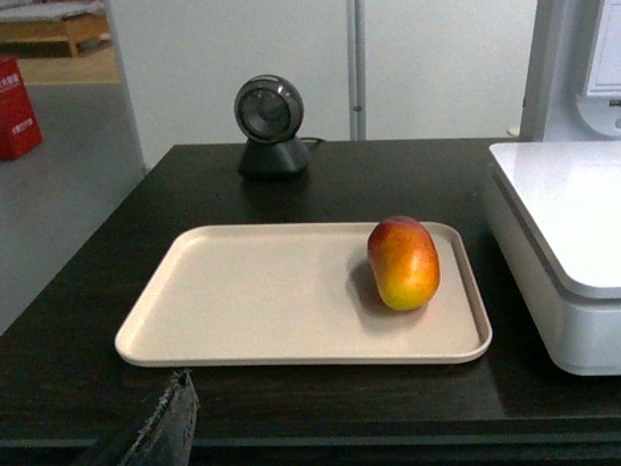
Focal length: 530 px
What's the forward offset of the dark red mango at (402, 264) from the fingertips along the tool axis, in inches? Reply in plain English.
The forward offset of the dark red mango at (402, 264) from the gripper's fingertips along the tool axis is 11.9 in.

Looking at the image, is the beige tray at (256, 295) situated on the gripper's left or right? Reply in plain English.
The lateral correction needed for the beige tray at (256, 295) is to the left.

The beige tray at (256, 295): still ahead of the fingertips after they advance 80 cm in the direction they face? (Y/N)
N

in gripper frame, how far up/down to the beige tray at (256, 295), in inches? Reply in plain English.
The gripper's vertical error to the beige tray at (256, 295), expressed in its own frame, is 8.2 in down.

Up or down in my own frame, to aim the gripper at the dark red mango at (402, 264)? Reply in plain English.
For pointing at the dark red mango at (402, 264), the required vertical shift in the end effector's frame is down.

